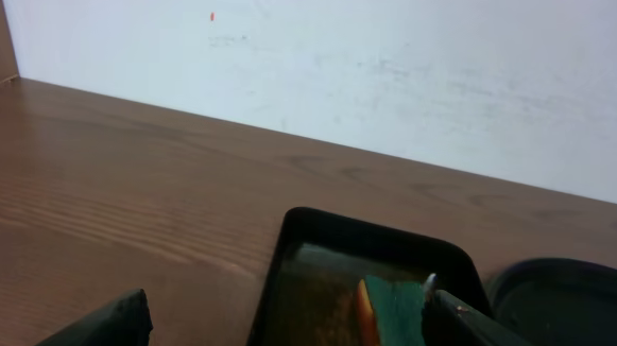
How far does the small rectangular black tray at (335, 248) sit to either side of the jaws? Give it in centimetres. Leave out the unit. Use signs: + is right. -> 5.0
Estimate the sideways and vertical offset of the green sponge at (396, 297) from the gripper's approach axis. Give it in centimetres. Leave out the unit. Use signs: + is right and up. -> 9.1, -13.5
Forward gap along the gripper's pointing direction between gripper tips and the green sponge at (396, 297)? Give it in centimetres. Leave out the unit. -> 14.4
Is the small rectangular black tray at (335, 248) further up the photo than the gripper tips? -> Yes.
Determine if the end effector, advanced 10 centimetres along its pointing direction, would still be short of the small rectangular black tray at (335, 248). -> Yes.
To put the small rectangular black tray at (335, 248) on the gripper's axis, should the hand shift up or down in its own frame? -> down
